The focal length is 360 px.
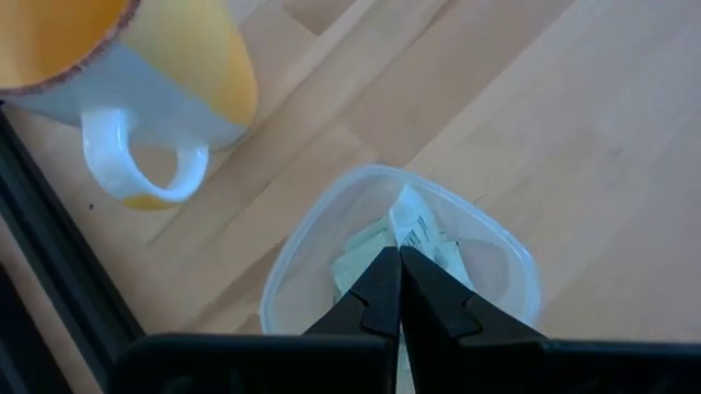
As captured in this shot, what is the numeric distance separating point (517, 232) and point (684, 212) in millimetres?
73

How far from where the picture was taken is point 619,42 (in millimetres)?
180

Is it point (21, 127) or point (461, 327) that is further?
point (21, 127)

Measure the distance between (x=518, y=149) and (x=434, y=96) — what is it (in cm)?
5.2

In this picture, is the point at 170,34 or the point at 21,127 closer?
the point at 170,34

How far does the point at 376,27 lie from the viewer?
0.206m

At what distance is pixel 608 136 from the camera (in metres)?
0.172

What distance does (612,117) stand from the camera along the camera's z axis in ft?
0.570

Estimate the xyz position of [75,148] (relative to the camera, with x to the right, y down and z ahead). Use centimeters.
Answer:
(-18.1, -3.4, 22.8)

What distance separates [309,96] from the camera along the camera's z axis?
20.5 cm

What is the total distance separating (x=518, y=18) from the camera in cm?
19.2

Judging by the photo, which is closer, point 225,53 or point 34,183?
point 225,53

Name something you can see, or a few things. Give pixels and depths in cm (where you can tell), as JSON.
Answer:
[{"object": "orange cup", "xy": [164, 66], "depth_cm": 12.6}, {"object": "clear bin", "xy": [292, 259]}]

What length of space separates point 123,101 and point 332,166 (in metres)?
0.101

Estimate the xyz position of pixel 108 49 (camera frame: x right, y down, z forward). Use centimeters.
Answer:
(-7.5, -4.6, 10.8)

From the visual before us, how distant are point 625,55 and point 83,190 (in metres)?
0.318

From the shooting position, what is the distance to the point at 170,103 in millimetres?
139

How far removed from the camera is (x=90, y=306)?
0.613 feet
